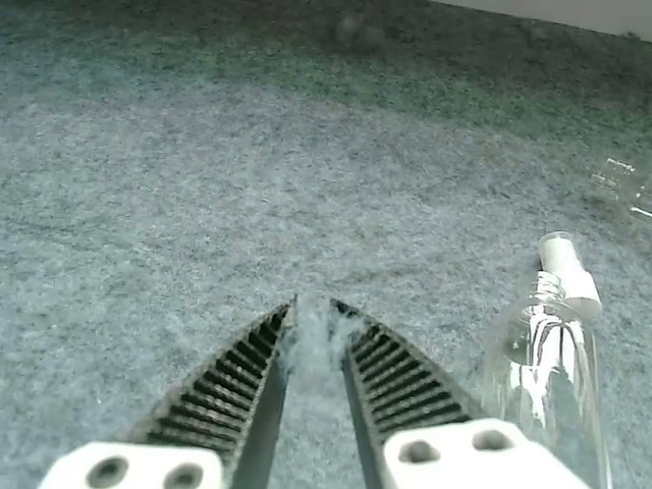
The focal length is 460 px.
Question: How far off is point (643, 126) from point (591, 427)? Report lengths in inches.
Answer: My estimate is 10.7 in.

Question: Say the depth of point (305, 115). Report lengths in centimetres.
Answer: It's roughly 32.3 cm from the lens.

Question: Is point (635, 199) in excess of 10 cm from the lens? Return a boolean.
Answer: true

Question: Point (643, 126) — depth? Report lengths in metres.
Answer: It's 0.363 m away.

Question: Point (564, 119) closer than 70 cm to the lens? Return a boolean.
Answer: true

